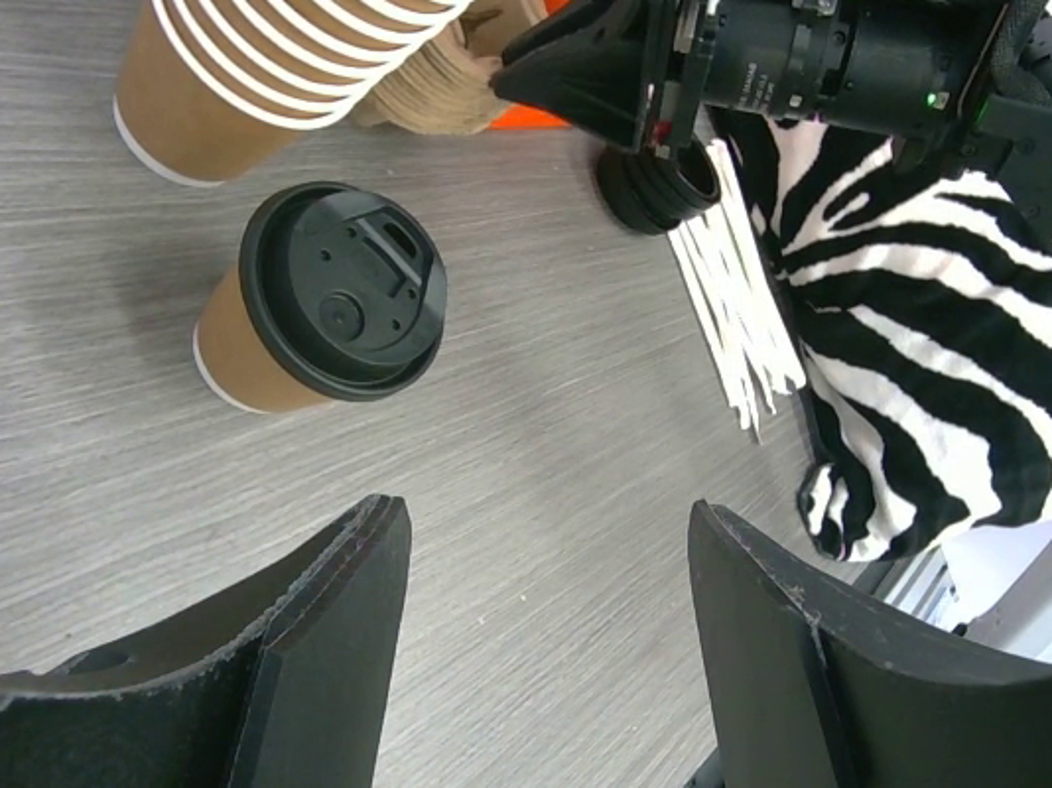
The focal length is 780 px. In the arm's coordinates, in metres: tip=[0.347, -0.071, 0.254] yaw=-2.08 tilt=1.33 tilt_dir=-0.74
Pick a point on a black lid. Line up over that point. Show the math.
Black lid: pixel (345, 280)
Spot straight below the gripper: (147, 614)
Offset right in the image ≈ 0.019 m
Offset up in the image ≈ 0.117 m
Image right, in the arm's axes = (cos(yaw), sin(yaw)) = (cos(-2.08), sin(-2.08)) = (-0.487, -0.873)
Image up, in the arm's axes = (-sin(yaw), cos(yaw)) = (0.873, -0.487)
Move = offset right · image right + offset up · image up = 0.019 · (-0.487, -0.873) + 0.117 · (0.873, -0.487) = (0.093, -0.074) m
Target = tip + move = (0.347, -0.071) + (0.093, -0.074) = (0.440, -0.145) m
Length of the move = √(0.093² + (-0.074)²) = 0.119 m
Lined up before moving (within 0.02 m)? 0.119 ≥ 0.02, so no
